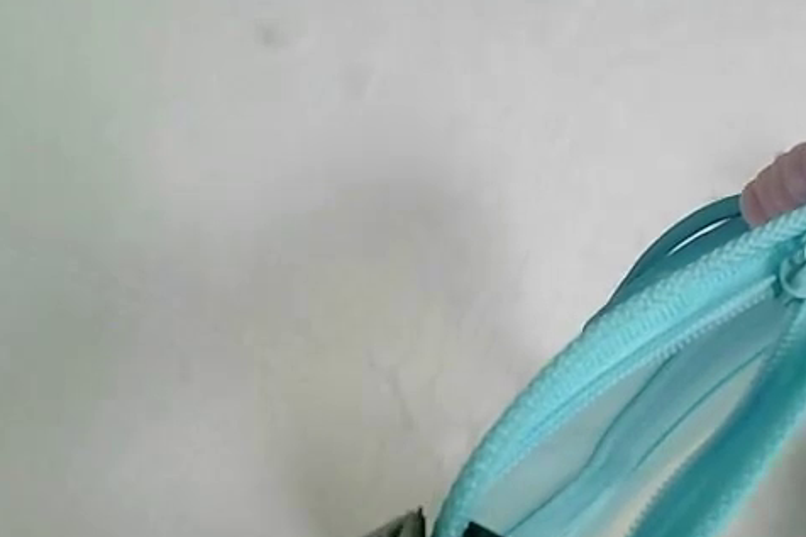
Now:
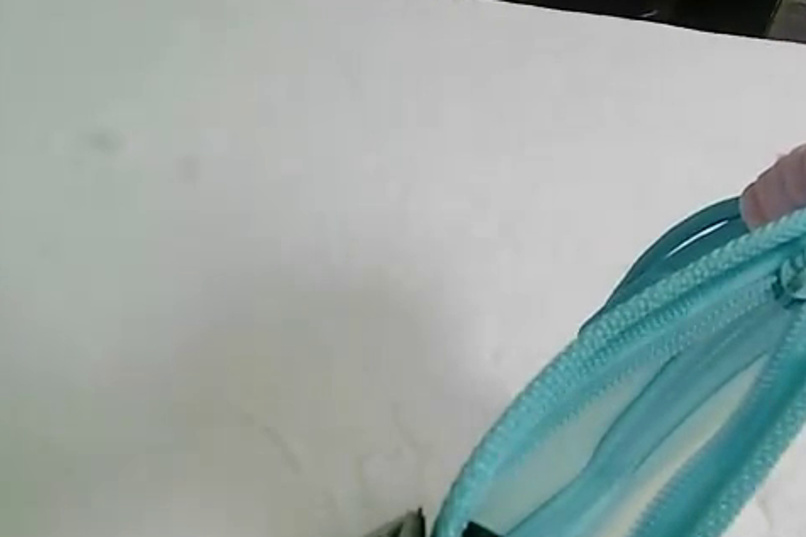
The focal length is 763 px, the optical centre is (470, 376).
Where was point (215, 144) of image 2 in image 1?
[379, 57]
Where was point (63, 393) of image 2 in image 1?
[184, 289]
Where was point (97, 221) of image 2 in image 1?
[245, 114]
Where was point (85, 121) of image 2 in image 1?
[250, 3]
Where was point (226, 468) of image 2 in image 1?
[331, 402]
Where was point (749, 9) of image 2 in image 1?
out of view
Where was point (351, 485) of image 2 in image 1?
[453, 449]
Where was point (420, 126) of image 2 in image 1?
[596, 80]
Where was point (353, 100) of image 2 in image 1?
[530, 37]
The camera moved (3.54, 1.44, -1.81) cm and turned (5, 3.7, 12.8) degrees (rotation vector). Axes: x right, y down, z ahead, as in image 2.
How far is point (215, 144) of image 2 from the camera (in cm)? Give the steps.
Same point in image 1: (379, 57)
Lens distortion: small
With the camera's turn undone = (379, 57) rotated by (-5, -3.7, -12.8) degrees = (272, 161)
Parallax in x = 272 - 215 = 57 px
Pixels from centre = 272 - 470 = -198 px
Depth = (focal length · move right - pixels from centre · move ahead) / parallax = (763 · 3.54 - (-198) · (-1.81)) / 57 = (2701.02 - 358.38) / 57 = 2342.64 / 57 = 41.1 cm
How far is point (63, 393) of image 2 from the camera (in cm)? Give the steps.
Same point in image 1: (184, 289)
Lens distortion: small
With the camera's turn undone = (184, 289) rotated by (-5, -3.7, -12.8) degrees = (122, 427)
Parallax in x = 122 - 63 = 59 px
Pixels from centre = 122 - 470 = -348 px
Depth = (focal length · move right - pixels from centre · move ahead) / parallax = (763 · 3.54 - (-348) · (-1.81)) / 59 = (2701.02 - 629.88) / 59 = 2071.14 / 59 = 35.1 cm
